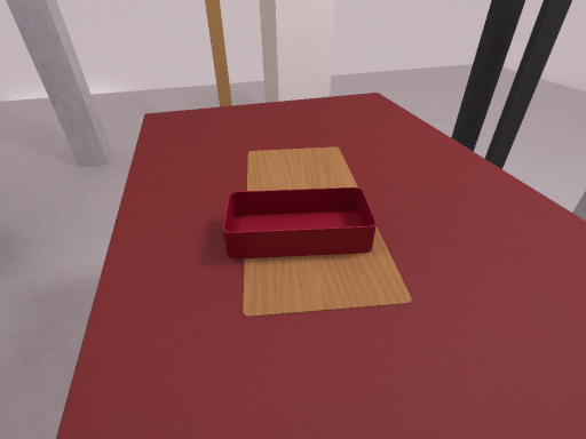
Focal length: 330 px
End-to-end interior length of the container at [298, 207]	0.22 m
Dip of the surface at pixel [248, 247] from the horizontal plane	90°
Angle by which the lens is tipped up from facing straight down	53°
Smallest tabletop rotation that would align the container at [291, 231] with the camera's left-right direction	3°
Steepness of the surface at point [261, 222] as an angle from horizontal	0°
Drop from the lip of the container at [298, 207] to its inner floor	0.05 m
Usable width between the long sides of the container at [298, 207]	0.10 m
